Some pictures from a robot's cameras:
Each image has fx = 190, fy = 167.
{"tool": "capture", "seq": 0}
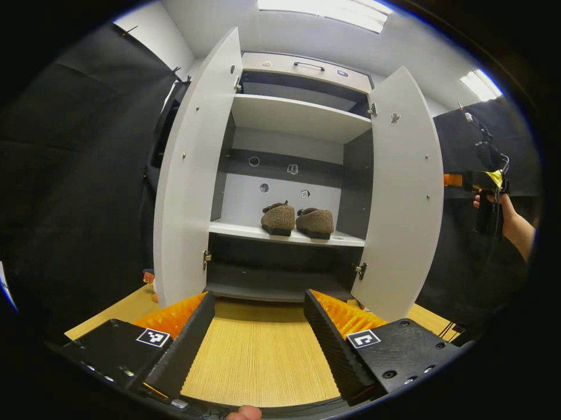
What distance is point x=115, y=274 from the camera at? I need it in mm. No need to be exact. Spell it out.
Five hundred ninety-five millimetres.
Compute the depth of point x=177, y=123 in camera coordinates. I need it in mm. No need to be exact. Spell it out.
Two hundred five millimetres.
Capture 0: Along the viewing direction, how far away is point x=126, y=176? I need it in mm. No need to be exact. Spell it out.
Six hundred sixty-five millimetres.
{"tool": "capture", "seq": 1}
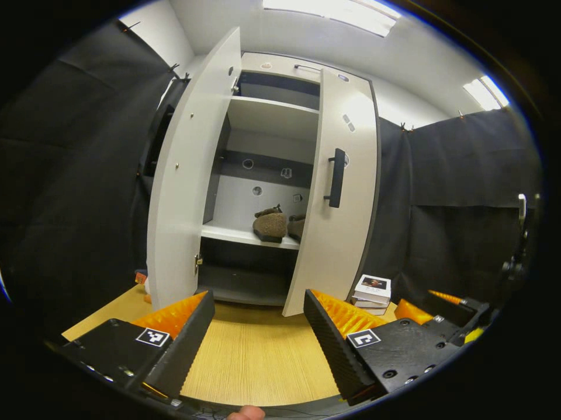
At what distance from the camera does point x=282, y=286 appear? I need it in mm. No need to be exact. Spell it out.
Seven hundred thirty-seven millimetres.
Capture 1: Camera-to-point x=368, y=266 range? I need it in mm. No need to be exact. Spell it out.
One thousand one hundred forty-three millimetres.
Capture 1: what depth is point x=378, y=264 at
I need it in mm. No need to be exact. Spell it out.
One thousand one hundred fifty-nine millimetres.
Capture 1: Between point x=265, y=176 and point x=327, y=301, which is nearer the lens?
Point x=327, y=301.
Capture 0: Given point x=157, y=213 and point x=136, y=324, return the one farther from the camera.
Point x=157, y=213.
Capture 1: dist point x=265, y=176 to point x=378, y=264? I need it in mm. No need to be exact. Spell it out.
One thousand fifty-one millimetres.
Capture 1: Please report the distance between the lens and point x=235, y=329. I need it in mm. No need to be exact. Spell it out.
Four hundred sixty-seven millimetres.
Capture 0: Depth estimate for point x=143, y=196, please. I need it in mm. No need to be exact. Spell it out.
Seven hundred eighty-three millimetres.
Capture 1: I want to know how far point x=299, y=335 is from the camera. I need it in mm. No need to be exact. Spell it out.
Four hundred eighty-three millimetres.
